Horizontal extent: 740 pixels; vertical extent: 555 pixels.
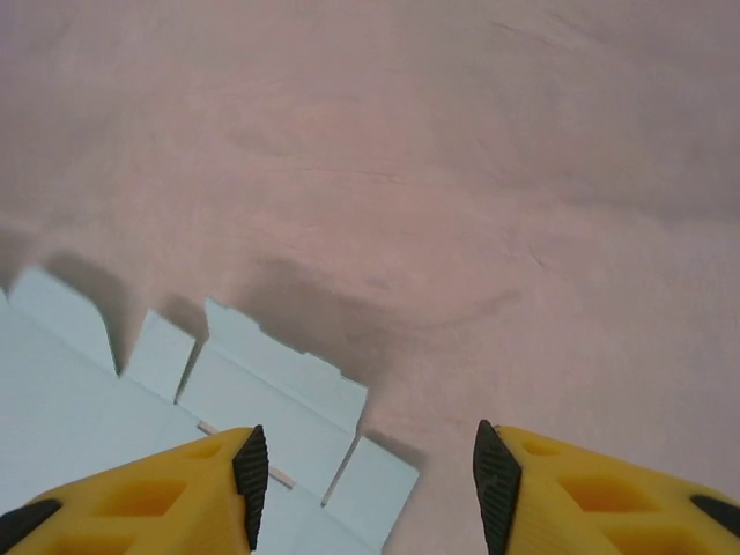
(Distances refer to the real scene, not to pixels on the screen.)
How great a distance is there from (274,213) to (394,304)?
0.294 feet

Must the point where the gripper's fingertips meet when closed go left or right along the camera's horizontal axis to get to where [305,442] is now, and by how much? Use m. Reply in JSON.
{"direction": "left", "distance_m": 0.034}

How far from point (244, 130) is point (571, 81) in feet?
0.63

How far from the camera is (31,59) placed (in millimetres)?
317

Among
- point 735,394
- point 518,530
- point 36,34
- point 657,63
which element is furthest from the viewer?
point 36,34

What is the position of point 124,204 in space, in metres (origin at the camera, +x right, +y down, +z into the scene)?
(-0.153, -0.048, 0.288)

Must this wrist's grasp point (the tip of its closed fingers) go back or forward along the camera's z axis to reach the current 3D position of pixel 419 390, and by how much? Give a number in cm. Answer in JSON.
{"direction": "forward", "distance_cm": 14.7}

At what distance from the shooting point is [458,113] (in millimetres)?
257

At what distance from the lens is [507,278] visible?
0.24 meters

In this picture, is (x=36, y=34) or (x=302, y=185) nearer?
(x=302, y=185)

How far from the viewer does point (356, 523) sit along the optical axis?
23.7 cm

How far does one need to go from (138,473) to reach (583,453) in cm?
7.2

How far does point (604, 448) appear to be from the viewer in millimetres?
221

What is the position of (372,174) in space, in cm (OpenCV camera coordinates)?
(0.5, -6.0, 26.1)

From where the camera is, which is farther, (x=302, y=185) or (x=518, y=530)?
(x=302, y=185)

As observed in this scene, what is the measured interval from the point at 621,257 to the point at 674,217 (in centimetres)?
3.3

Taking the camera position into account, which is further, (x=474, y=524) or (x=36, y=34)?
(x=36, y=34)

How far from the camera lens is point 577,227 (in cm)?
23.7

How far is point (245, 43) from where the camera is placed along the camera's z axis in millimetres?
288

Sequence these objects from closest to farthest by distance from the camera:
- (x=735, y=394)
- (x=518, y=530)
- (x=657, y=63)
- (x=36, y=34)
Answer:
(x=518, y=530) → (x=735, y=394) → (x=657, y=63) → (x=36, y=34)

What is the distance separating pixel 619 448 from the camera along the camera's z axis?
220mm

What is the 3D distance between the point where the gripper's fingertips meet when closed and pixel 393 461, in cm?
15.8

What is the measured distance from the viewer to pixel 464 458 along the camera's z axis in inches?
9.13

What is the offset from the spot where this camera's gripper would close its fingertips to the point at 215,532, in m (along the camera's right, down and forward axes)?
(-0.023, 0.002, -0.028)

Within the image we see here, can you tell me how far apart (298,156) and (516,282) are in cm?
14.4

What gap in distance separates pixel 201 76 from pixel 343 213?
134 mm

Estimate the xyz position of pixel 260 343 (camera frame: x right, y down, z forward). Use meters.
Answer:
(-0.059, 0.037, 0.259)
